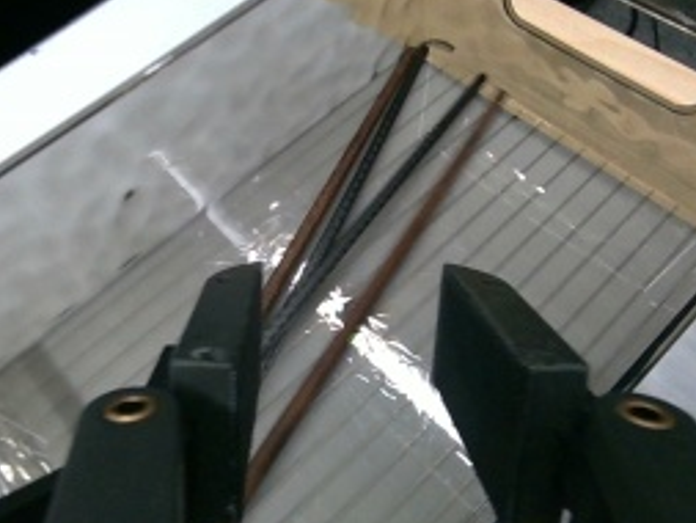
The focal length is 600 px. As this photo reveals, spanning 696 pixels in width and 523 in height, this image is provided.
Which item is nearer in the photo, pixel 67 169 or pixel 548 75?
pixel 67 169

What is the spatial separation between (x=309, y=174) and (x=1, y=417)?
14.7 cm

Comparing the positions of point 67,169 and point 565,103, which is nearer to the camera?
point 67,169

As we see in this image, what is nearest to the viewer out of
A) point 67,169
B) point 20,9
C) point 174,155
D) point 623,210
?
point 67,169

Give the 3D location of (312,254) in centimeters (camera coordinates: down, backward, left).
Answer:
(-0.3, -22.7, 1.4)

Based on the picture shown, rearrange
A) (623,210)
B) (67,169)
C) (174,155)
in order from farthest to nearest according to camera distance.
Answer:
(623,210)
(174,155)
(67,169)

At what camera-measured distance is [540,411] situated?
0.243 ft

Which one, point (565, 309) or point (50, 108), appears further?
point (50, 108)

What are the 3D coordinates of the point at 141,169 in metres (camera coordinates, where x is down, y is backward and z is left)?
(-0.032, -0.200, 0.071)

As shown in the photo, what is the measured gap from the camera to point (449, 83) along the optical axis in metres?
0.269

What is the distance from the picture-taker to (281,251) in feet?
0.752

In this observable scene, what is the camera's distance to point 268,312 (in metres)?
0.216

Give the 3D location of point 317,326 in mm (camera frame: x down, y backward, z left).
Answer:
(23, -214, 11)

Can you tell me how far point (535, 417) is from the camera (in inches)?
2.92

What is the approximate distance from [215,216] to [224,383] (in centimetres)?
17.1

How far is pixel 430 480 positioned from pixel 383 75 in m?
0.174

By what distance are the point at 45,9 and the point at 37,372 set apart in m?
0.239

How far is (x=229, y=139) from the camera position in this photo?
224 mm

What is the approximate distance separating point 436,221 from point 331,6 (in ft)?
0.295

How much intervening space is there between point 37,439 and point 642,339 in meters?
0.209

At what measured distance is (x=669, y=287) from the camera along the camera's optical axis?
0.725ft

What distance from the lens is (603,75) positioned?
23.6 cm

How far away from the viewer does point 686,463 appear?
0.203ft
